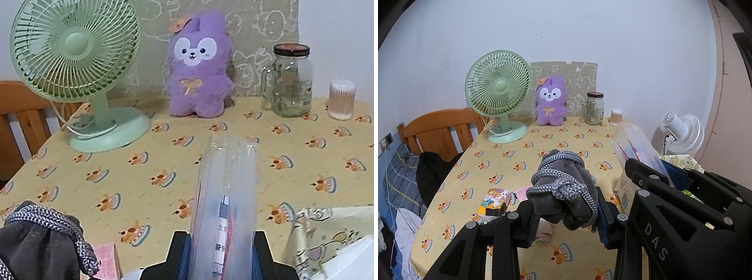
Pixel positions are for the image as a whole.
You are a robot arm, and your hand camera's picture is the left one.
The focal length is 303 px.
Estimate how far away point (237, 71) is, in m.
0.684
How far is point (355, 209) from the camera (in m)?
0.222
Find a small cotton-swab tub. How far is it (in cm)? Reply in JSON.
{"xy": [340, 92], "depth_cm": 55.8}
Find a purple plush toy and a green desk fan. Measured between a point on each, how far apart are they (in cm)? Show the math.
Purple plush toy: at (198, 70), depth ≈ 58.3 cm
Green desk fan: at (78, 57), depth ≈ 40.4 cm
Difference across the image ≈ 17.6 cm
Depth difference = 58.3 − 40.4 = 17.9 cm
Straight-line distance = √(difference across the image² + depth difference²) = √(17.6² + 17.9²) = 25.1 cm
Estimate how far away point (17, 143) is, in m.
0.836
